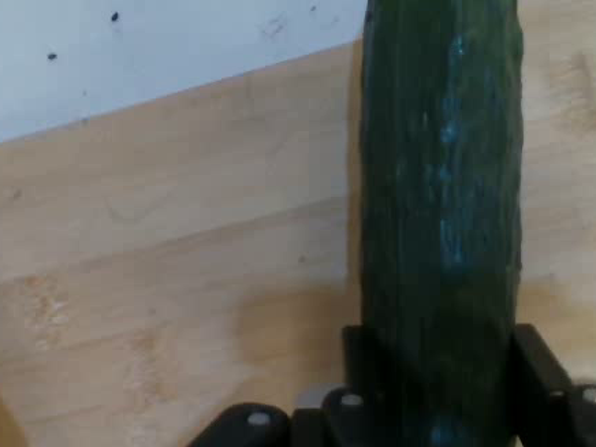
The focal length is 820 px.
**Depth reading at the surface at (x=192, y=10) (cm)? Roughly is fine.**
28 cm

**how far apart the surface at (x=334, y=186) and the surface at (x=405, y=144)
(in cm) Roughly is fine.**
9 cm

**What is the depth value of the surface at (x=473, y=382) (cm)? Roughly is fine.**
16 cm

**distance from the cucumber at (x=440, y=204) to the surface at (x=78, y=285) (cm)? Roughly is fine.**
15 cm

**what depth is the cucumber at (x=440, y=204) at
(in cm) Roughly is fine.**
16 cm

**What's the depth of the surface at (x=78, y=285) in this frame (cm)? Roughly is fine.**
27 cm

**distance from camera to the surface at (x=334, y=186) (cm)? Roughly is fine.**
26 cm

